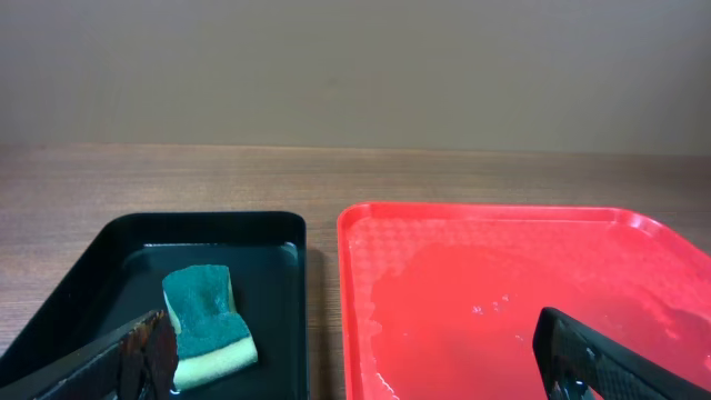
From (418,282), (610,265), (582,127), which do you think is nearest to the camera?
(418,282)

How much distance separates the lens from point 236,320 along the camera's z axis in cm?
26.6

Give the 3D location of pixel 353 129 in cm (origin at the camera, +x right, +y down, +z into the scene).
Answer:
(-0.4, -11.9, 60.3)

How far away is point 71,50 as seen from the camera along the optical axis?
495mm

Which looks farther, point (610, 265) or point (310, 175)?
point (310, 175)

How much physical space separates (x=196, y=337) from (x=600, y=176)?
0.636 m

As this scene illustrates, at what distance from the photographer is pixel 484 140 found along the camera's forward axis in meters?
0.639

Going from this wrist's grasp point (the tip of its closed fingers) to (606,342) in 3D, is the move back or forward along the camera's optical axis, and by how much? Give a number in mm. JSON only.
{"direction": "back", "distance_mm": 22}

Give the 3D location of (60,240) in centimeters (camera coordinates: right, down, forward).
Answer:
(-30.7, 4.1, 37.1)

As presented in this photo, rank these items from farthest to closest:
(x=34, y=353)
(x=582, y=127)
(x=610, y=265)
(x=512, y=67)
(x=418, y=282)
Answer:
(x=582, y=127), (x=512, y=67), (x=610, y=265), (x=418, y=282), (x=34, y=353)

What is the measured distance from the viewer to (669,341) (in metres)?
0.310

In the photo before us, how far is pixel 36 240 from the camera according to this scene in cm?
36.8

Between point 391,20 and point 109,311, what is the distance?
48.7 centimetres

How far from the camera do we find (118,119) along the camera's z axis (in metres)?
0.553

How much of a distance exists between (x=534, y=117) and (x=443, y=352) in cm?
49.4

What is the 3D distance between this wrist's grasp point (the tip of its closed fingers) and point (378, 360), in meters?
0.201

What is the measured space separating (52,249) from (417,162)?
478 mm

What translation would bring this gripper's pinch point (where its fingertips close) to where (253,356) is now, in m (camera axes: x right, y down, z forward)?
(-0.072, 0.077, 0.162)

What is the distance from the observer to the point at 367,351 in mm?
280

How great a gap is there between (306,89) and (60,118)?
1.231ft

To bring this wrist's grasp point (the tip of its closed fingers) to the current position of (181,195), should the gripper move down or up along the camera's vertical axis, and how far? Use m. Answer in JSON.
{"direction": "up", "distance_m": 0.041}

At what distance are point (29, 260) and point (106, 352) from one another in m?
0.383

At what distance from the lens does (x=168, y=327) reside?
9.3 centimetres

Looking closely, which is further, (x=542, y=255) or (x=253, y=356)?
(x=542, y=255)

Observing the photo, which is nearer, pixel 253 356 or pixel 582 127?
pixel 253 356

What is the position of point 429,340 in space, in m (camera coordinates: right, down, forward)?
(0.060, 0.114, 0.294)

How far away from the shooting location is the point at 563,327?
0.272ft
